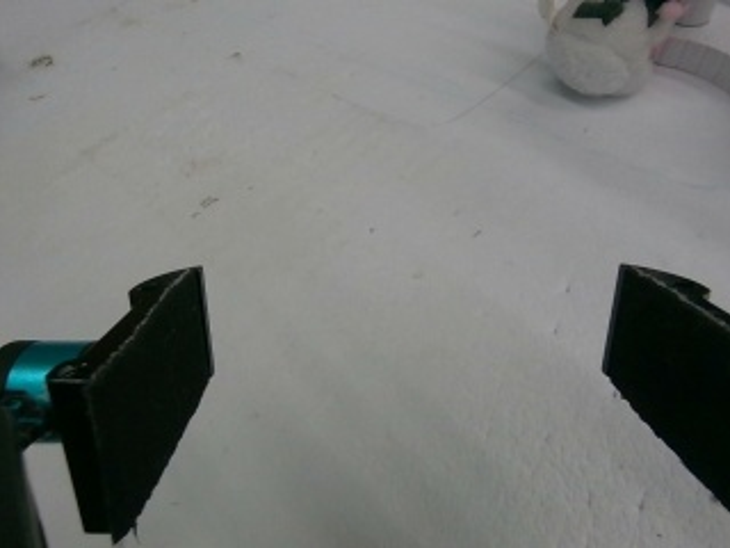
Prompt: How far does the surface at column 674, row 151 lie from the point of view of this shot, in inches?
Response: 8.9

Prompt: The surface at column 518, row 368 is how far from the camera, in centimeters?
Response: 15.9

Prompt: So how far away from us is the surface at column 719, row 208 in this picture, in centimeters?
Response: 20.1

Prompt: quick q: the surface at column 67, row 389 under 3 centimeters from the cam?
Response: No

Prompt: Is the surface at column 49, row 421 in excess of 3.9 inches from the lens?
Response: No

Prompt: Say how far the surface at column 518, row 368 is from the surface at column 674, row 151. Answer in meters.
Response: 0.142

